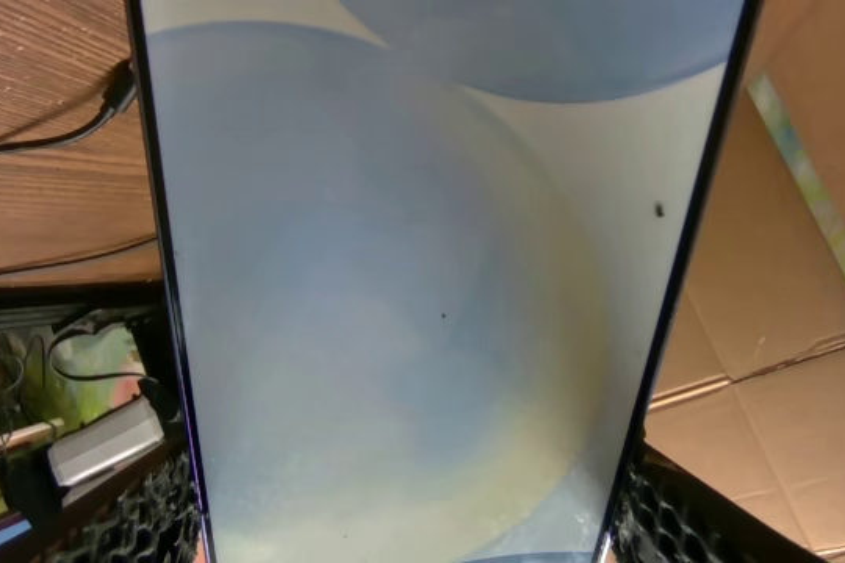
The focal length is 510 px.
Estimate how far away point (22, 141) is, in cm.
25.4
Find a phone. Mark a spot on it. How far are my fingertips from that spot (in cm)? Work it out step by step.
Where the fingertips would meet: pixel (411, 462), depth ≈ 9.5 cm
Phone: pixel (431, 158), depth ≈ 7.1 cm
Forward = object depth − fingertip depth = 7.1 − 9.5 = -2.4 cm
Right of the fingertips ≈ 0.3 cm
Down from the fingertips ≈ -5.1 cm
Straight-line distance = √(forward² + right² + down²) = √((-2.4)² + 0.3² + (-5.1)²) = 5.6 cm
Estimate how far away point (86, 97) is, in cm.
24.4
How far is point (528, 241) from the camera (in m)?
0.076
